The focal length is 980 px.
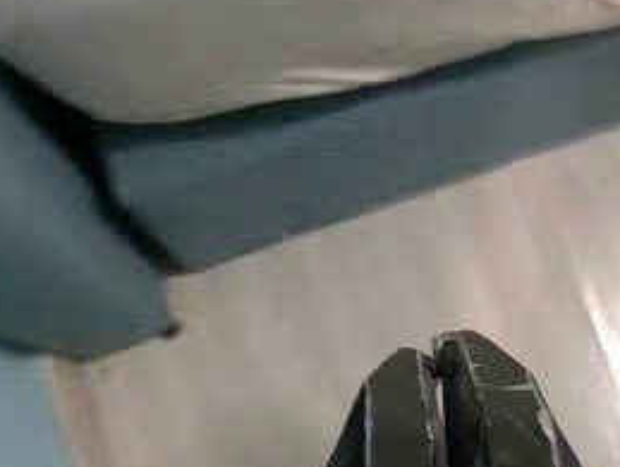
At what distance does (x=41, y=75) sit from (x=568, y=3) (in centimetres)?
24.8

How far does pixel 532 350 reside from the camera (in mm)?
694

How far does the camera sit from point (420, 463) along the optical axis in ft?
0.257

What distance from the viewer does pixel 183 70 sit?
447 mm

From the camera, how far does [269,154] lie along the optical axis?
539 millimetres

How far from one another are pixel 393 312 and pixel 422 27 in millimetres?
294

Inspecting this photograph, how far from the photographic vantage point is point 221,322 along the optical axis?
72.2 centimetres

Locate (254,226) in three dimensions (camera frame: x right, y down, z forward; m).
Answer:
(-0.037, -0.004, 0.658)

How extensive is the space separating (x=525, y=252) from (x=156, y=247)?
26.4cm

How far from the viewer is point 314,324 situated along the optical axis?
0.714 metres

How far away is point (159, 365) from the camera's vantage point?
0.722m

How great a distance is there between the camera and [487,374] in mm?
89

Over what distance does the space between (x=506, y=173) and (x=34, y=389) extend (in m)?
0.364

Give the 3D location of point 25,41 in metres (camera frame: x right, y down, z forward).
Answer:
(-0.114, -0.076, 0.402)

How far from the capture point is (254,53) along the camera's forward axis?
447 millimetres

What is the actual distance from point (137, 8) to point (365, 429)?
0.340 metres

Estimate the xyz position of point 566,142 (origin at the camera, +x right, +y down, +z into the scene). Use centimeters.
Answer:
(18.8, -6.6, 71.0)
